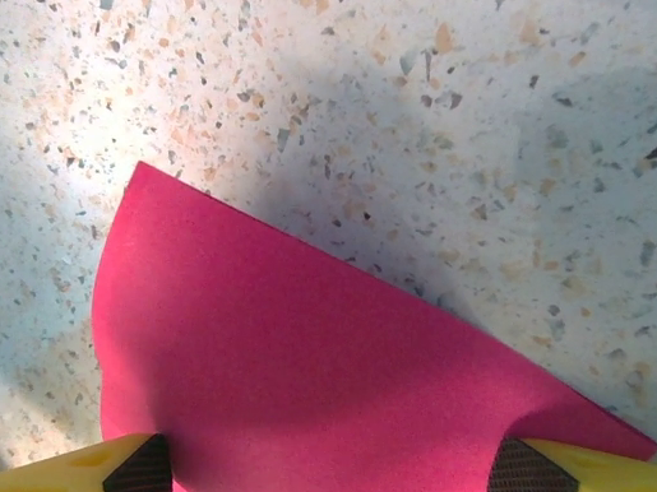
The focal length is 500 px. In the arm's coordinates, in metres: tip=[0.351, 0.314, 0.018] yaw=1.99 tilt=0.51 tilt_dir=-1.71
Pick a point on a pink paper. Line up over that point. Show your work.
Pink paper: pixel (336, 414)
Spot straight below the gripper: (350, 443)
Offset right in the image ≈ -0.003 m
Offset up in the image ≈ 0.006 m
Image right, in the arm's axes = (cos(yaw), sin(yaw)) = (cos(1.99), sin(1.99)) = (-0.407, 0.913)
Image up, in the arm's axes = (-sin(yaw), cos(yaw)) = (-0.913, -0.407)
Move = offset right × image right + offset up × image up = -0.003 × (-0.407, 0.913) + 0.006 × (-0.913, -0.407) = (-0.004, -0.005) m
Goal = tip + move = (0.351, 0.314) + (-0.004, -0.005) = (0.347, 0.309) m
Distance to move = √((-0.004)² + (-0.005)²) = 0.006 m
Lined up to begin with (within 0.02 m)? 0.006 < 0.02, so yes
